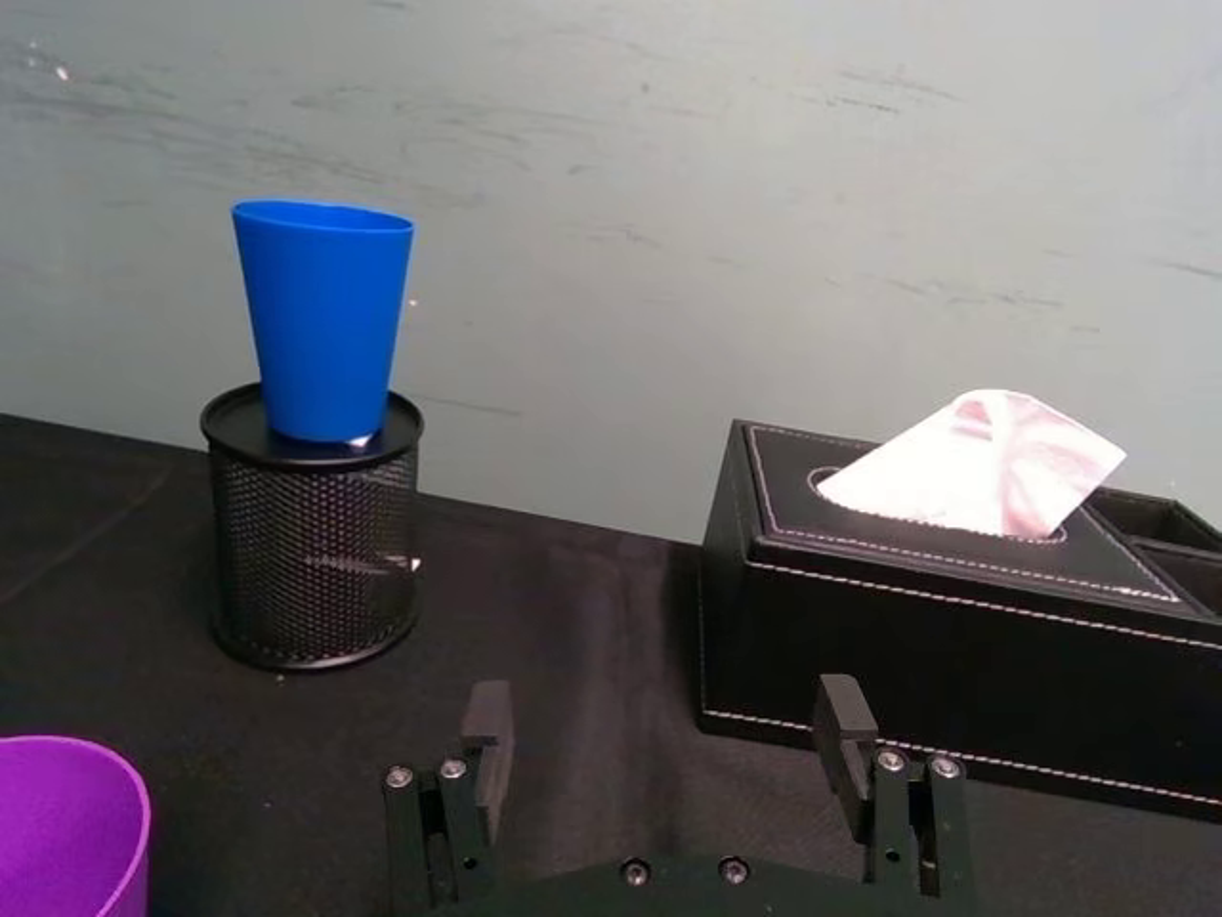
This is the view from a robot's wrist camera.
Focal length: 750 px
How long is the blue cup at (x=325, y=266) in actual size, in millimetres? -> 94
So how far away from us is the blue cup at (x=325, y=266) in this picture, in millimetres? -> 252
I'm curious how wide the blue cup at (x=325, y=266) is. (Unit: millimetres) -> 50
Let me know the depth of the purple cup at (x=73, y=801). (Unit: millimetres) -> 185
